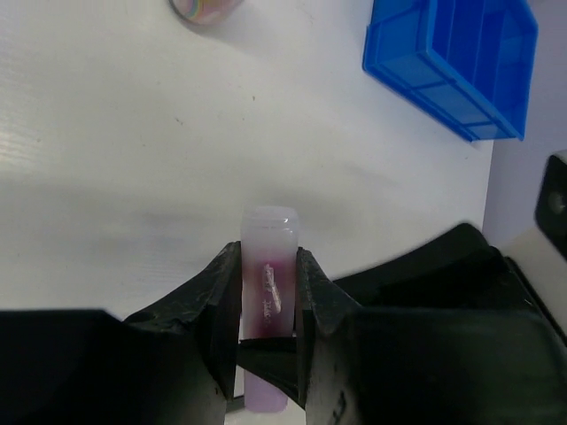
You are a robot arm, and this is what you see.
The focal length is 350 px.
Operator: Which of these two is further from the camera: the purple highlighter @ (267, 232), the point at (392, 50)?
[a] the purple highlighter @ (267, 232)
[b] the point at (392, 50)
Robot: b
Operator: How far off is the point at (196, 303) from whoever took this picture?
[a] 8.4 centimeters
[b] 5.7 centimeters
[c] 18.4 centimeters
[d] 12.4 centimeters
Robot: a
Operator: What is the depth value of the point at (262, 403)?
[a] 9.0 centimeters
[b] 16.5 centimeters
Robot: b
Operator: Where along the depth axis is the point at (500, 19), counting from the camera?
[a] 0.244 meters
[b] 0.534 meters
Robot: b
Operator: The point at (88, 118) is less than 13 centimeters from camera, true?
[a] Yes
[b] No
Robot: b
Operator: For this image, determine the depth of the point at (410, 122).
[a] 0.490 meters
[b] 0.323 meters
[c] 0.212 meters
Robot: a
